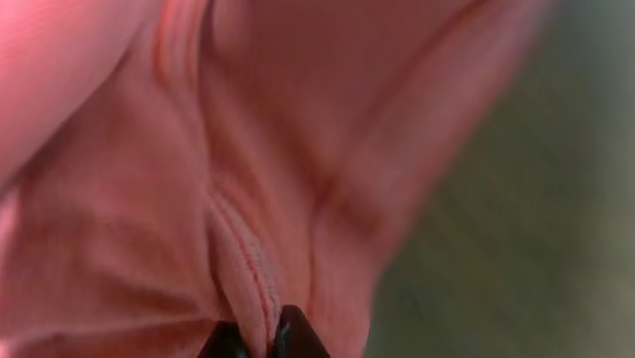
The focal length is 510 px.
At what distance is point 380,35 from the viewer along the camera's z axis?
0.453 feet

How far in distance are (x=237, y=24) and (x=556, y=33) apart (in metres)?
0.09

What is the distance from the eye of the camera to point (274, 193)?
0.13 metres

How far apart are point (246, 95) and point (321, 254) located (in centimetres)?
4.8

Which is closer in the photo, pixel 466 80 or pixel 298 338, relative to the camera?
pixel 298 338

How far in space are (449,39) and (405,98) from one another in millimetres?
21

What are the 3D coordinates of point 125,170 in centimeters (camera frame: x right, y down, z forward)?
(-4.8, -0.2, 12.1)

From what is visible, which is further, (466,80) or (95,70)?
(466,80)

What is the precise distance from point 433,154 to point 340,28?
0.04 m

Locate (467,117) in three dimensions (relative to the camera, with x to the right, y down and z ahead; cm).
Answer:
(4.3, -1.8, 15.1)

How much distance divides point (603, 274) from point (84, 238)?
0.530 ft

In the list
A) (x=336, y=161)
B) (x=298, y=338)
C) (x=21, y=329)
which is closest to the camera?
(x=298, y=338)

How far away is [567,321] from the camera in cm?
17.7

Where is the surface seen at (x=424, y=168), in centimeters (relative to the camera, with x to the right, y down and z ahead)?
(3.0, -0.3, 15.0)

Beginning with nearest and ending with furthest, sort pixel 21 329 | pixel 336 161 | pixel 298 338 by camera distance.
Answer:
1. pixel 298 338
2. pixel 21 329
3. pixel 336 161

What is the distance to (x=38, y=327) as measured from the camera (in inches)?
4.56

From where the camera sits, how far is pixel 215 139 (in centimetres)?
12.8

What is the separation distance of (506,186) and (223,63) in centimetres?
9.2

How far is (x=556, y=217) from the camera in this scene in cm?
16.6

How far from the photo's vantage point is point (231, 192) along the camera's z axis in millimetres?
130

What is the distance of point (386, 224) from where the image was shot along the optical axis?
14.9cm

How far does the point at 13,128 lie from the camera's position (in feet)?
0.37

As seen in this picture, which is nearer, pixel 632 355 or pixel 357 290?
pixel 357 290
